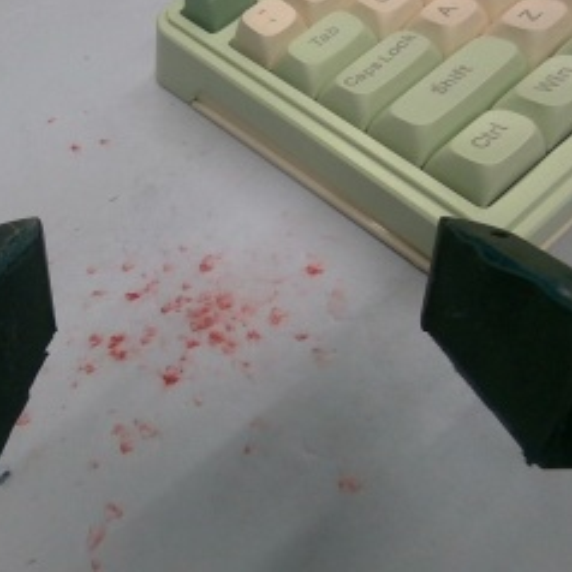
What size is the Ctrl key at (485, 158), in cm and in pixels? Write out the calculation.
True size ≈ 2.3 cm
Endpoints: (453, 188), (528, 120)
Apparent size = √((528 − 453)² + (188 − 120)²) = 101 px
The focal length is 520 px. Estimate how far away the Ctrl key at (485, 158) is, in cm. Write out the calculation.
Distance from the camera = focal length × true size ÷ apparent size = 520 × 2.3 ÷ 101 = 11.8 cm
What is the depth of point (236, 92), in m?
0.163
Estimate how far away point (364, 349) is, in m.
0.134
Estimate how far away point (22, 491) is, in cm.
13.7
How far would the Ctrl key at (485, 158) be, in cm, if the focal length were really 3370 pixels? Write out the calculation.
Distance from the camera = focal length × true size ÷ apparent size = 3370 × 2.3 ÷ 101 = 76.7 cm
